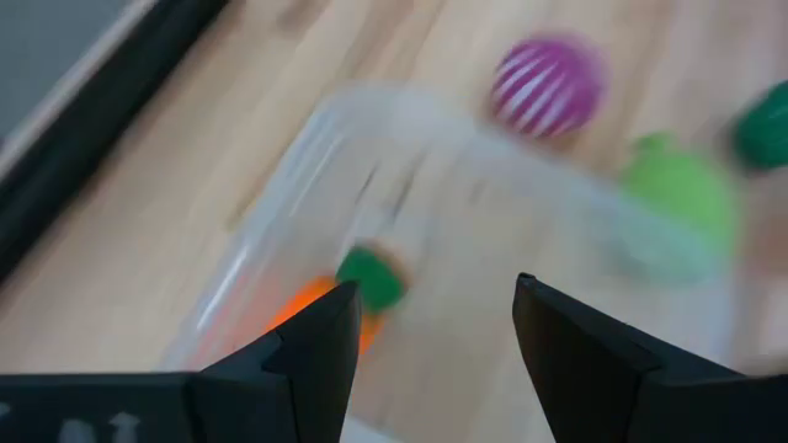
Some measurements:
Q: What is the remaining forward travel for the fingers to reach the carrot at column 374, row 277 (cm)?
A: 5.2
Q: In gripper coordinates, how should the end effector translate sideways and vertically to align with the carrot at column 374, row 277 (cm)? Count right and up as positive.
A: (-2.0, -2.2)
